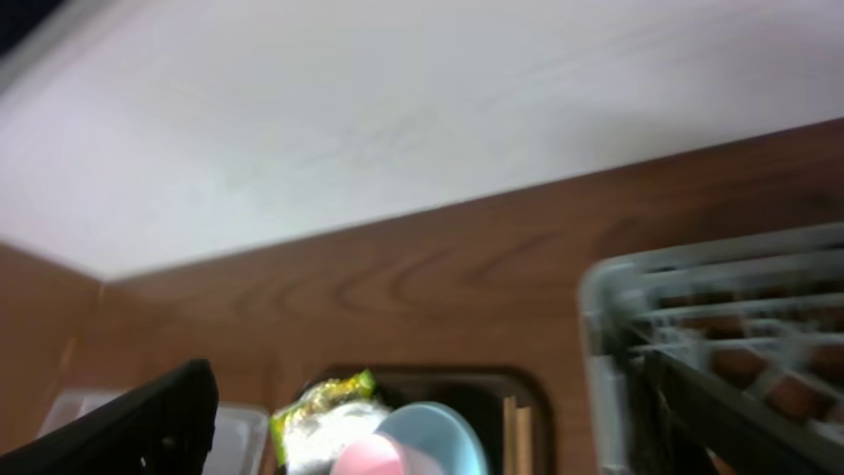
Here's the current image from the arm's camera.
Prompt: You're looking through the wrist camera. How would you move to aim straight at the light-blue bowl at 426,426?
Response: Correction is 0.6cm right and 24.3cm down.

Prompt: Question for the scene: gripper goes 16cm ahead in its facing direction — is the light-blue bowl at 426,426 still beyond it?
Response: yes

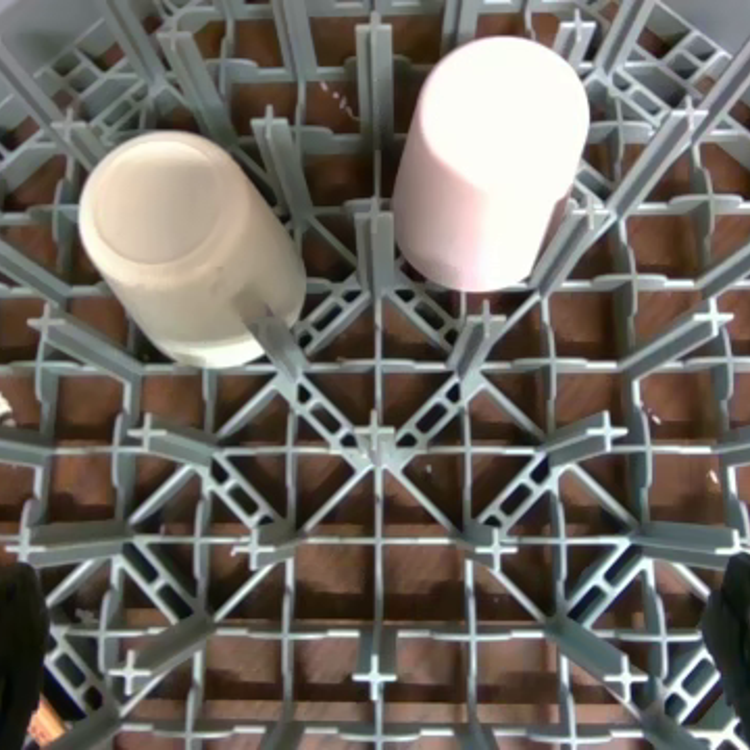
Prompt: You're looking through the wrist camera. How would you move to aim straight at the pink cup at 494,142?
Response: Correction is 4.1cm right and 4.8cm up.

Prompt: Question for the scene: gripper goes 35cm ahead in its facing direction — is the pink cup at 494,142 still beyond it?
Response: no

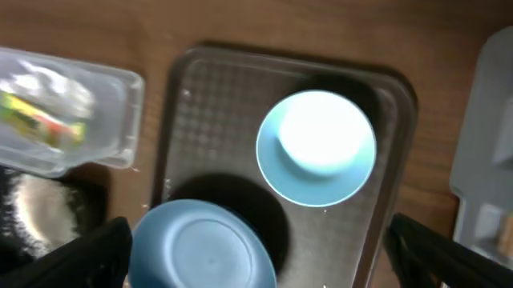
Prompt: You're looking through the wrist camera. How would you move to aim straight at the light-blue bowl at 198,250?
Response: Correction is 8.0cm left and 21.8cm down.

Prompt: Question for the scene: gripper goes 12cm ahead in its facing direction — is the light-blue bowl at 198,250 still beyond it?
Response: yes

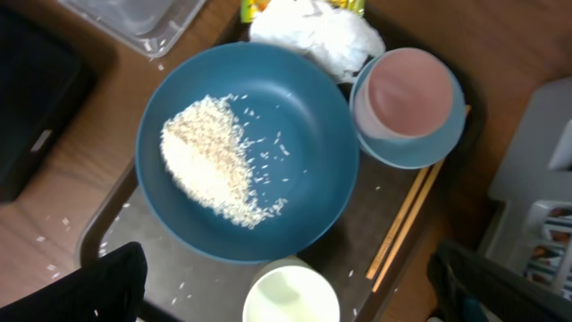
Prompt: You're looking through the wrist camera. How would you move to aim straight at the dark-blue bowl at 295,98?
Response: Correction is 1.1cm right and 0.2cm up.

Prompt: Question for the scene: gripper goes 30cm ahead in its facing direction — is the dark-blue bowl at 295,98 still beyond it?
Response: no

